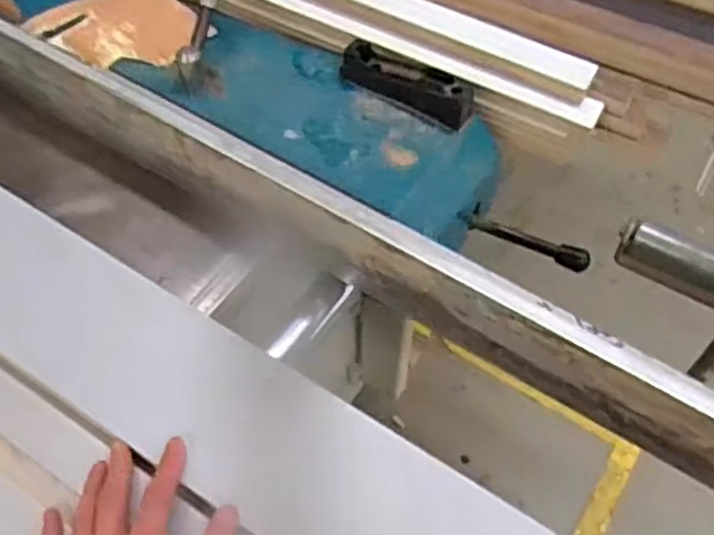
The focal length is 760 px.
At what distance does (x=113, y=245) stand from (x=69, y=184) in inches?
3.13

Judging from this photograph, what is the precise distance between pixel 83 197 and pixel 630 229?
0.534 m

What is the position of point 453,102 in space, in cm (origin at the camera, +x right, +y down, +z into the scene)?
(9.2, -15.6, 71.6)

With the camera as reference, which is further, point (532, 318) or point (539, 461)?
point (539, 461)

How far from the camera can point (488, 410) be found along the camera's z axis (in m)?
1.514

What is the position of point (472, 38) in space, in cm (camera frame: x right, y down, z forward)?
(12.4, -24.4, 80.9)

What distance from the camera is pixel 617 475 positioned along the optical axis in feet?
4.864

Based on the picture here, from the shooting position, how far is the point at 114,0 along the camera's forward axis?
2.723ft

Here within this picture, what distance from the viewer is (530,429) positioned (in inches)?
59.09

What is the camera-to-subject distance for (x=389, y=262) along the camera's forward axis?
625 mm

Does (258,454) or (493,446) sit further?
(493,446)

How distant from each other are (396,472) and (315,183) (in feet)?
0.824

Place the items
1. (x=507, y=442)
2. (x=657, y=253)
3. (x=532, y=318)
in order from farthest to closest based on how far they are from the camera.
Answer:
(x=507, y=442), (x=657, y=253), (x=532, y=318)

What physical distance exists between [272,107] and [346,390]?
754 millimetres

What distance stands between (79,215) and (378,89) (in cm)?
30.9

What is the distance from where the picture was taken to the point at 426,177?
70.6 centimetres

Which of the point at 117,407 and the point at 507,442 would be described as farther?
the point at 507,442

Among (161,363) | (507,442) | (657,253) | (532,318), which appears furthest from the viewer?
(507,442)

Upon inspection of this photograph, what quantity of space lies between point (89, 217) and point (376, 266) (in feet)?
0.907

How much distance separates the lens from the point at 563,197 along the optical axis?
1.893 m

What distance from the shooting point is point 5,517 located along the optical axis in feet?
1.842

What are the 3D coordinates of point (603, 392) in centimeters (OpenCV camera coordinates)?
(18.9, 9.6, 57.6)

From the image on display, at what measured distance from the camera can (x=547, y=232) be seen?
1.887 meters
